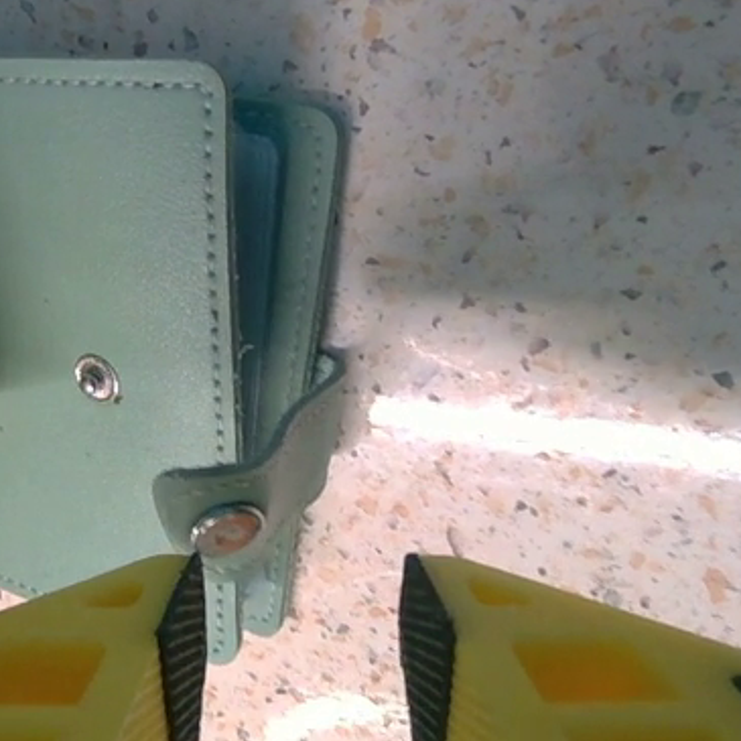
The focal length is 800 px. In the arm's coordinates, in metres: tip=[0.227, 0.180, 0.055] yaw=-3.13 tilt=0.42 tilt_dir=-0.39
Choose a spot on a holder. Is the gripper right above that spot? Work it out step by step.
Holder: pixel (76, 309)
Going straight down, the gripper lands at: (410, 423)
Offset right in the picture ≈ -0.053 m
Offset up in the picture ≈ 0.021 m
Picture right, in the arm's axes = (cos(yaw), sin(yaw)) = (cos(-3.13), sin(-3.13)) = (-1.000, -0.012)
Picture up, in the arm's axes = (-sin(yaw), cos(yaw)) = (0.012, -1.000)
Move = offset right × picture right + offset up × picture up = -0.053 × (-1.000, -0.012) + 0.021 × (0.012, -1.000) = (0.053, -0.020) m
New position = tip + move = (0.227, 0.180) + (0.053, -0.020) = (0.280, 0.160) m
Distance to move = √(0.053² + (-0.020)²) = 0.057 m
Lined up (within 0.02 m)? 0.057 ≥ 0.02, so no
